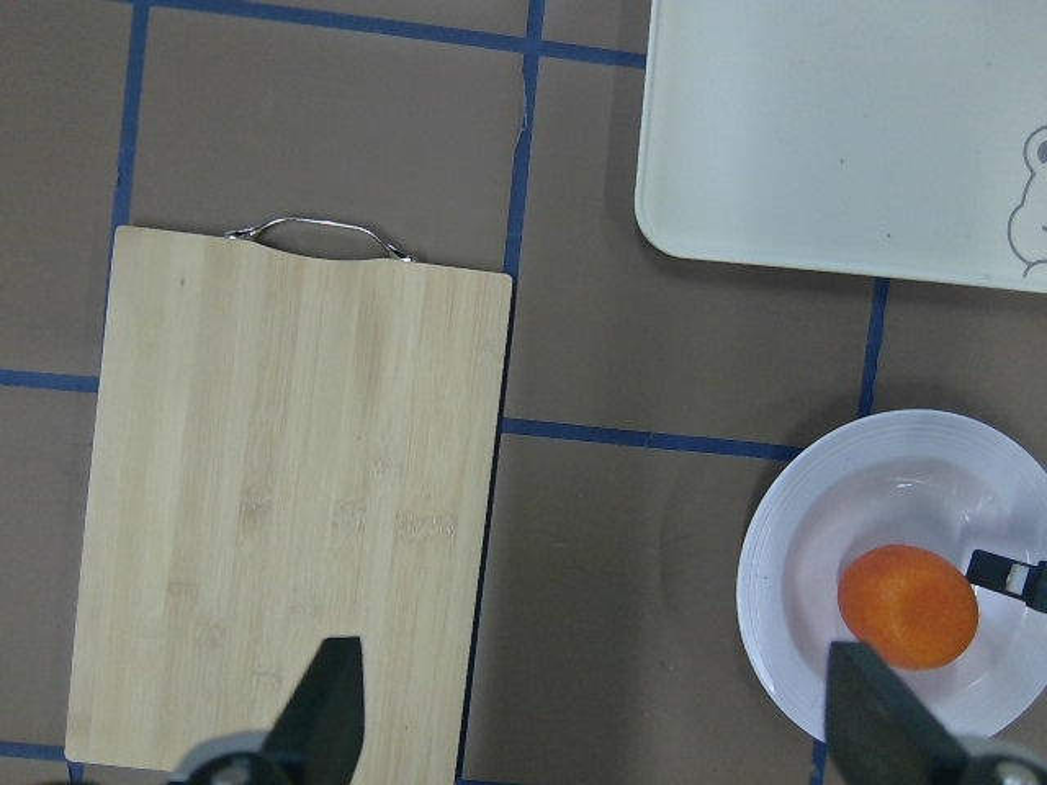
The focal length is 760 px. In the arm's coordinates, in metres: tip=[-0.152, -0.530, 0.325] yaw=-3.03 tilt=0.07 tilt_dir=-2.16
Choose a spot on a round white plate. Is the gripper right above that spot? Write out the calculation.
Round white plate: at (936, 481)
Going straight down, the gripper lands at: (524, 458)
Gap right in the image ≈ 0.266 m
Gap up in the image ≈ -0.017 m
Image right, in the arm's axes = (cos(yaw), sin(yaw)) = (cos(-3.03), sin(-3.03)) = (-0.994, -0.111)
Image up, in the arm's axes = (-sin(yaw), cos(yaw)) = (0.111, -0.994)
Move = gap right × image right + gap up × image up = 0.266 × (-0.994, -0.111) + (-0.017) × (0.111, -0.994) = (-0.266, -0.013) m
Goal = tip + move = (-0.152, -0.530) + (-0.266, -0.013) = (-0.418, -0.543) m
Distance to move = √((-0.266)² + (-0.013)²) = 0.266 m
Lined up (within 0.02 m)? 0.266 ≥ 0.02, so no
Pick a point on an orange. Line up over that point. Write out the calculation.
Orange: at (907, 604)
Going straight down, the gripper lands at: (524, 458)
Gap right in the image ≈ 0.219 m
Gap up in the image ≈ -0.079 m
Image right, in the arm's axes = (cos(yaw), sin(yaw)) = (cos(-3.03), sin(-3.03)) = (-0.994, -0.111)
Image up, in the arm's axes = (-sin(yaw), cos(yaw)) = (0.111, -0.994)
Move = gap right × image right + gap up × image up = 0.219 × (-0.994, -0.111) + (-0.079) × (0.111, -0.994) = (-0.226, 0.054) m
Goal = tip + move = (-0.152, -0.530) + (-0.226, 0.054) = (-0.378, -0.476) m
Distance to move = √((-0.226)² + 0.054²) = 0.232 m
Lined up before the move (within 0.02 m)? 0.232 ≥ 0.02, so no
